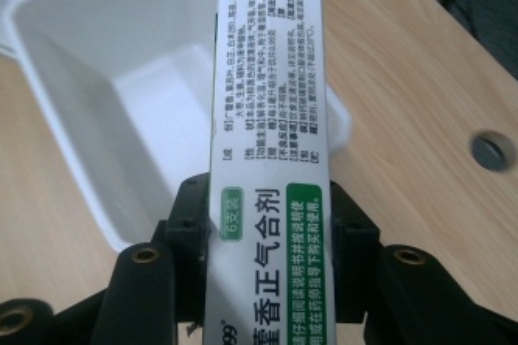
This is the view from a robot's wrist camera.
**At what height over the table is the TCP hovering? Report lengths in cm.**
22.1

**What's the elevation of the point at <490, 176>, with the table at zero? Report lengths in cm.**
0.0

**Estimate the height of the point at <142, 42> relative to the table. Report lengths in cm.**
3.5

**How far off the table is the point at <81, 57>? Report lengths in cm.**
5.3

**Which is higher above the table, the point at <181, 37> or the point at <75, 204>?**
point at <181, 37>

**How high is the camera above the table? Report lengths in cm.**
33.0

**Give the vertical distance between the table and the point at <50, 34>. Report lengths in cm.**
9.0

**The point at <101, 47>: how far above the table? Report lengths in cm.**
5.2

